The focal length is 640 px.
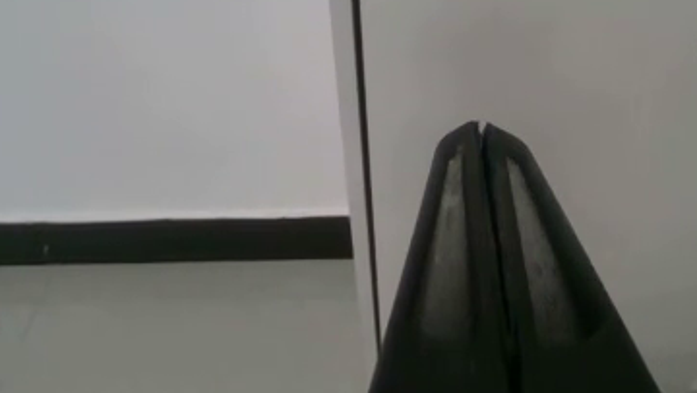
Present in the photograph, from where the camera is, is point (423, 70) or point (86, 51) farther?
point (86, 51)

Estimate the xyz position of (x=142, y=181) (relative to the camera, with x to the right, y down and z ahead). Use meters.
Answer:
(-0.204, -0.016, 0.670)

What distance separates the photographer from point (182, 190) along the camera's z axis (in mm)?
674

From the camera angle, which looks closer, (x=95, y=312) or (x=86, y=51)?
(x=86, y=51)

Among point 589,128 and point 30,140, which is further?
point 30,140

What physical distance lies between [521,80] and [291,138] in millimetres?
394

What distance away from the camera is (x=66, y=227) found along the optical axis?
0.712 m

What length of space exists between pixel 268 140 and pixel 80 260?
0.273m

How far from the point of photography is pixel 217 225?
27.35 inches

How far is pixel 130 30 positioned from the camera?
548 millimetres

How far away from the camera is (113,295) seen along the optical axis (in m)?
0.715

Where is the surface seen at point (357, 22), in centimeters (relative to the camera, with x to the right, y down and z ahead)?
(0.4, -6.4, 23.2)

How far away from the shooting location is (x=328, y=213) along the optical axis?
0.681m

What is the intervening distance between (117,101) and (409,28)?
436 millimetres

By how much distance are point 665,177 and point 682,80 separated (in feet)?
0.173

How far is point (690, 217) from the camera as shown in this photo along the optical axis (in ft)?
0.974

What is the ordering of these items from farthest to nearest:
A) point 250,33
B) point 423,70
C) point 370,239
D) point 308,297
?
point 308,297 → point 250,33 → point 370,239 → point 423,70

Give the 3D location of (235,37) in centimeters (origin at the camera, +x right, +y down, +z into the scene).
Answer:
(-9.3, -13.3, 54.5)

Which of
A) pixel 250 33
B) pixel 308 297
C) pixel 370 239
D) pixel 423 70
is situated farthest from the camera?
pixel 308 297

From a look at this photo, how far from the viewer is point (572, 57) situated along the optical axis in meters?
0.235

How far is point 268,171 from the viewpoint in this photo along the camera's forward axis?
0.647m

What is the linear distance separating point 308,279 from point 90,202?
0.238 metres

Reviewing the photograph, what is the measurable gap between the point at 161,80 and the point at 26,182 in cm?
20.7
